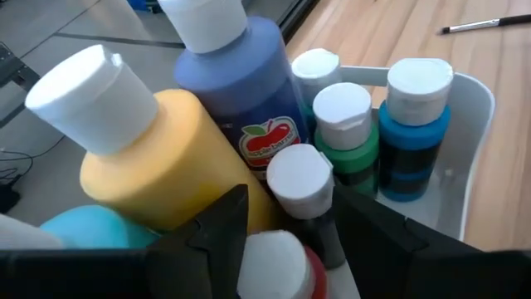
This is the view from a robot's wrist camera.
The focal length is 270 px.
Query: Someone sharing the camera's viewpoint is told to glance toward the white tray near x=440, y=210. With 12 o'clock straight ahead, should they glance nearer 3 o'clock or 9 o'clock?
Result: 3 o'clock
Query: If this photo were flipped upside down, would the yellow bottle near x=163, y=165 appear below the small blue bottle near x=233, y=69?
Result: no
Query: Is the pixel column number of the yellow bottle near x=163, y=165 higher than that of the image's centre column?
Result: no
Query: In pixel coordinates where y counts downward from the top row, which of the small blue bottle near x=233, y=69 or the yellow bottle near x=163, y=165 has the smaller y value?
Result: the small blue bottle
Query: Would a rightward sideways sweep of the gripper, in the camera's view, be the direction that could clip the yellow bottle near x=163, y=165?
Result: no
